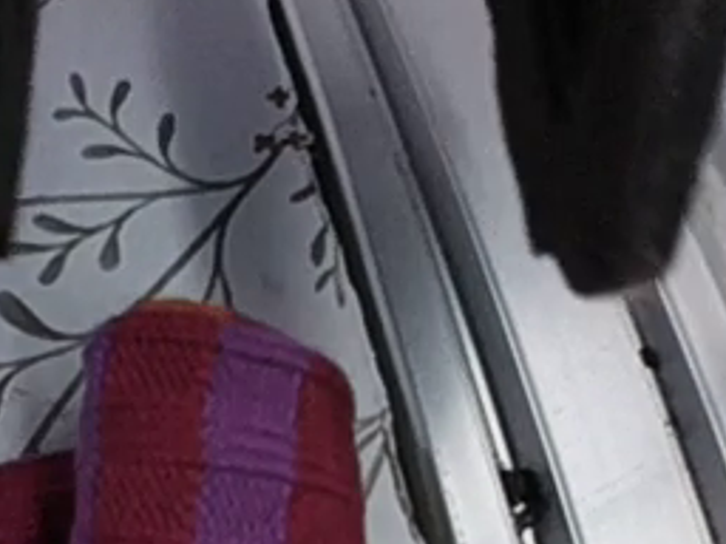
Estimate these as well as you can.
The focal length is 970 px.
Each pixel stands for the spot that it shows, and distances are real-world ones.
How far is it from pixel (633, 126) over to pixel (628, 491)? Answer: 0.082 metres
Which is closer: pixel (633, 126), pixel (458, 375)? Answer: pixel (633, 126)
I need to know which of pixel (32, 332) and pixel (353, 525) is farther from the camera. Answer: pixel (32, 332)
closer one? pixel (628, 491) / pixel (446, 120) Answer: pixel (628, 491)
